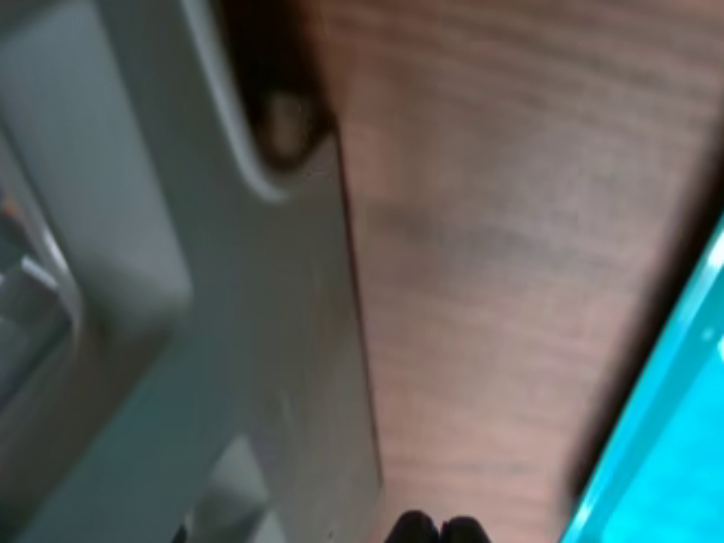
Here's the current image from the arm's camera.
Q: I'd like to know which is nearer the camera: pixel (x=631, y=214) or pixel (x=203, y=243).
(A) pixel (x=203, y=243) (B) pixel (x=631, y=214)
A: (A) pixel (x=203, y=243)
Q: What's the spatial distance between pixel (x=258, y=271) and pixel (x=419, y=151)?
(A) 4.2 centimetres (B) 7.8 centimetres
A: (A) 4.2 centimetres
Q: Measure pixel (x=83, y=121) to pixel (x=631, y=214), straight line.
(A) 51.6 centimetres (B) 10.2 centimetres (C) 30.0 centimetres (D) 17.5 centimetres
A: (B) 10.2 centimetres
Q: Camera distance of pixel (x=258, y=271)?
(A) 13.5 centimetres (B) 19.3 centimetres
A: (A) 13.5 centimetres
Q: Less than 9 centimetres from the camera: is that where pixel (x=134, y=478) is?
(A) Yes (B) No
A: (B) No
Q: What depth would a depth sensor at the camera report for pixel (x=83, y=121)?
(A) 2.1 centimetres (B) 19.9 centimetres (C) 9.4 centimetres (D) 4.4 centimetres
A: (C) 9.4 centimetres
Q: Pixel (x=134, y=478) from pixel (x=332, y=413), distance?
(A) 8.1 centimetres (B) 5.7 centimetres
A: (A) 8.1 centimetres
